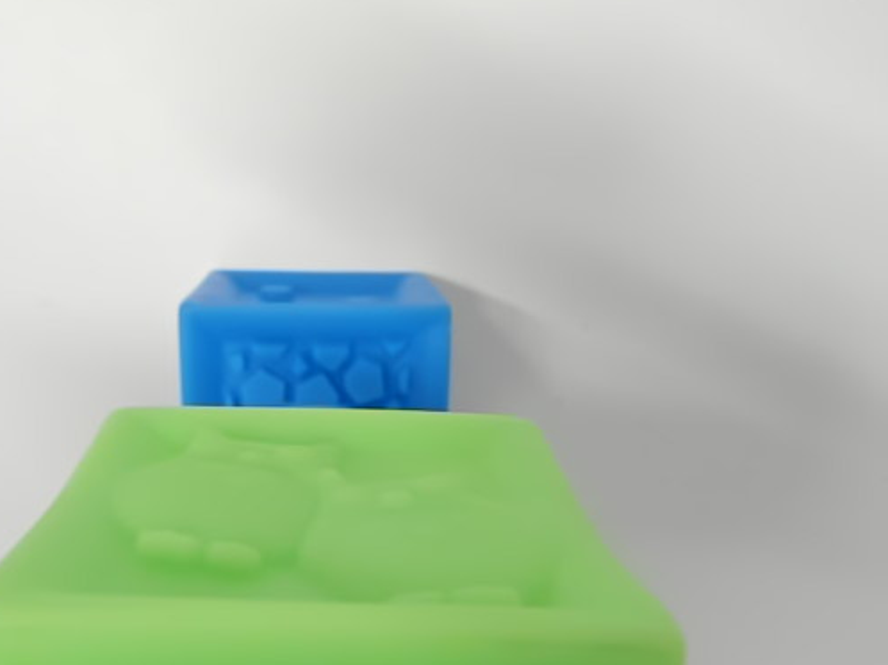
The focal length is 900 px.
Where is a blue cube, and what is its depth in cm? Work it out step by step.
Position in the image: (318, 341)
Endpoints: (178, 336), (451, 342)
Span in the image = √((451 − 178)² + (342 − 336)²) = 273 px
Real span ≈ 5.4 cm
Distance = focal length × real span ÷ span in the image = 900 × 5.4 ÷ 273 = 17.8 cm
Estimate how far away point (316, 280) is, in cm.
21.8
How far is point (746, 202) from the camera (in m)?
0.22
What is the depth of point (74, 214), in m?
0.22
